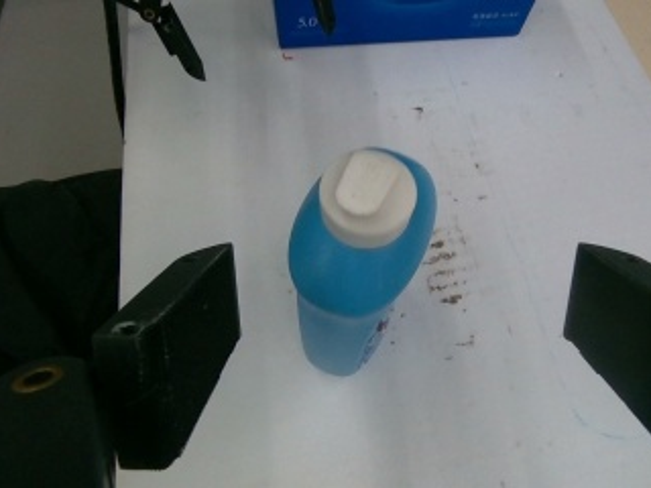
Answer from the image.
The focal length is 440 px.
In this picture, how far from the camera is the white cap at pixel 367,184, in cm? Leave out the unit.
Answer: 13.8
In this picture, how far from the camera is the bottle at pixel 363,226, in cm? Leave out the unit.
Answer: 14.2
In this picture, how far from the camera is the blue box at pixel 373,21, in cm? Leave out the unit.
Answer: 40.5
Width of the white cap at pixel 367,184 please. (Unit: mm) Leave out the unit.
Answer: 31
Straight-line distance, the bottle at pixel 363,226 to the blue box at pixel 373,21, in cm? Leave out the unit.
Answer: 33.2
